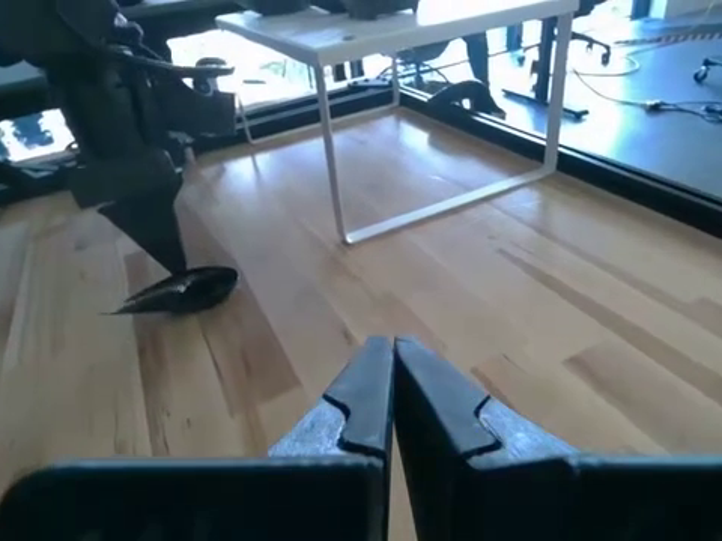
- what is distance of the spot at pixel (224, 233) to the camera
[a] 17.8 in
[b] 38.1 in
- [a]
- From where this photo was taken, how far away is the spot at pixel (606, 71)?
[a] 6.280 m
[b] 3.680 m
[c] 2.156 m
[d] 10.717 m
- [b]
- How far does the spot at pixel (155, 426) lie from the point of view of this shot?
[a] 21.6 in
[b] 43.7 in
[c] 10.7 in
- [c]
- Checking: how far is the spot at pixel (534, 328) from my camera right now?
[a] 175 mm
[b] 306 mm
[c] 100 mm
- [b]
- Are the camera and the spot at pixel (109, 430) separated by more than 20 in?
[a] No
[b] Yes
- [a]
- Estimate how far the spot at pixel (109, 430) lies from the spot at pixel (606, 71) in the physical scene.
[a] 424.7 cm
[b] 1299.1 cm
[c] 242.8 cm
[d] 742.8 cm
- [a]
